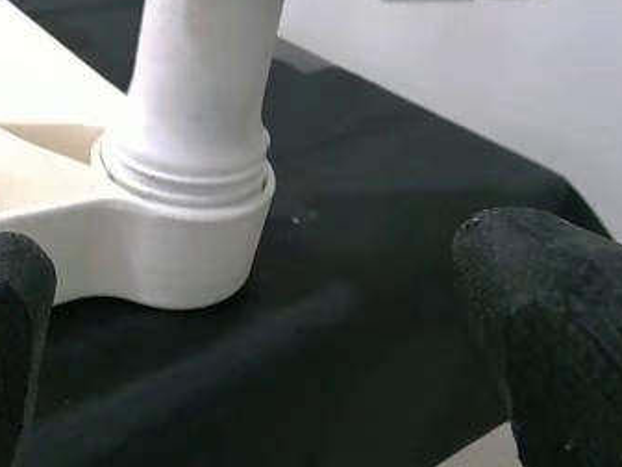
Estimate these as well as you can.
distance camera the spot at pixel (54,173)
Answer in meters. 0.227 meters
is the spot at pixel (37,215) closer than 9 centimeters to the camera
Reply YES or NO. NO
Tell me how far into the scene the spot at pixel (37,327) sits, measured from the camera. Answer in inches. 3.6 inches
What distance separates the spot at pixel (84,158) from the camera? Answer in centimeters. 24.3 centimeters
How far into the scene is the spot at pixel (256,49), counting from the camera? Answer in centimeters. 21.0 centimeters
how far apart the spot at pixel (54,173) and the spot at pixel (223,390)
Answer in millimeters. 83 millimeters
